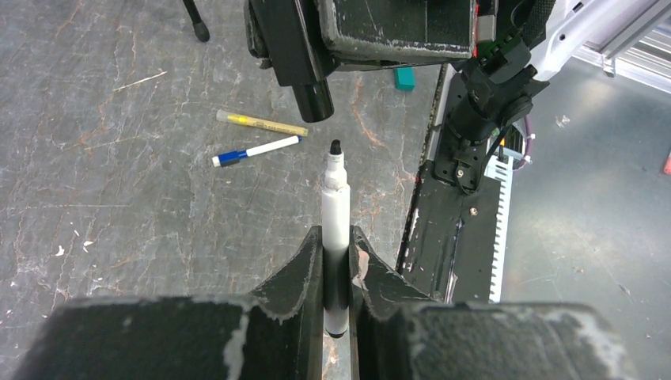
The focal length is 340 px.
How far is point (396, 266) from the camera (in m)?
0.42
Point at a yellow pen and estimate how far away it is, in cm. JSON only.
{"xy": [225, 116], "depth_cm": 44.2}
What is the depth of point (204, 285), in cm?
36.5
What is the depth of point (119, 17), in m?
0.48
